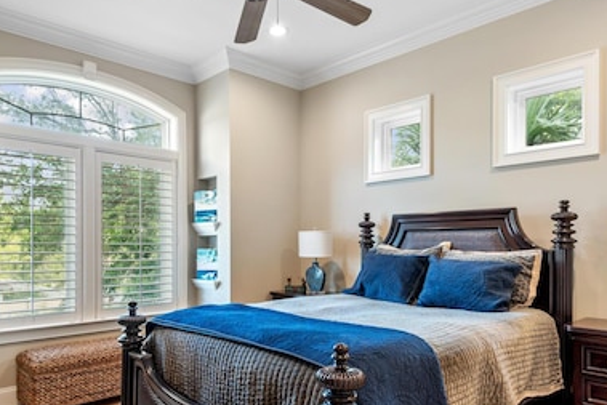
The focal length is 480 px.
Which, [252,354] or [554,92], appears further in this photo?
[554,92]

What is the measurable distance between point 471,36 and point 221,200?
2.51m

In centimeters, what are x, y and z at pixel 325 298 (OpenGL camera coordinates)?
(16, -72, -351)

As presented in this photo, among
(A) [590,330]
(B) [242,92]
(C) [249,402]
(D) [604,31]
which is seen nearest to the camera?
(C) [249,402]

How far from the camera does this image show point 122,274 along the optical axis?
4225mm

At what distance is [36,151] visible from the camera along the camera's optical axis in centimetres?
383

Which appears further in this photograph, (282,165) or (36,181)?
(282,165)

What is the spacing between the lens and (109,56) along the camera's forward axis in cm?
430

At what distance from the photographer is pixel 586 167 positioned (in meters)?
3.17

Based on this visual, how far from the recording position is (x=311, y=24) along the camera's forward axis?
12.9 feet

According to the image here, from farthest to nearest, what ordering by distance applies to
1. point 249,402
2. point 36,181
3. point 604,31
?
1. point 36,181
2. point 604,31
3. point 249,402

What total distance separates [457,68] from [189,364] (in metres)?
3.04

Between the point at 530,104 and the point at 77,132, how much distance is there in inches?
143

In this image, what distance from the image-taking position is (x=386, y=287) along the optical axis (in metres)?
3.43

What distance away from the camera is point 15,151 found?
147 inches

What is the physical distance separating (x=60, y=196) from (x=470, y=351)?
3.35 meters

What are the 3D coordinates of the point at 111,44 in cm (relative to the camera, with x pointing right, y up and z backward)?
(-168, 137, -424)

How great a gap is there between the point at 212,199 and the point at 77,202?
118cm

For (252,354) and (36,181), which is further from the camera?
(36,181)

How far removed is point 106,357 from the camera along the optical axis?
3.59 meters

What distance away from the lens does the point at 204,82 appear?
4.82m

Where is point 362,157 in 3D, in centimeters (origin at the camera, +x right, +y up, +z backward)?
(55, 41, -451)

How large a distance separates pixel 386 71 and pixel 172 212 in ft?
7.89
